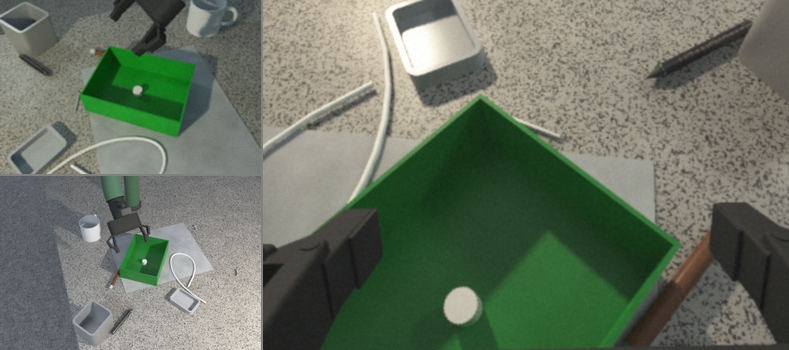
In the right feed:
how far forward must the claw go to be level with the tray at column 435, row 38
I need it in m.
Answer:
About 0.264m along the axis.
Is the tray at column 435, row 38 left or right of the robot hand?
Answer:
Confirmed: left.
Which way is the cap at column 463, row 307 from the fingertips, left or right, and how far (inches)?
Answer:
Probably 1.9in left.
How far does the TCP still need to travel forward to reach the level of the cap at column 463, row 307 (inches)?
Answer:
Something like 2.9in.
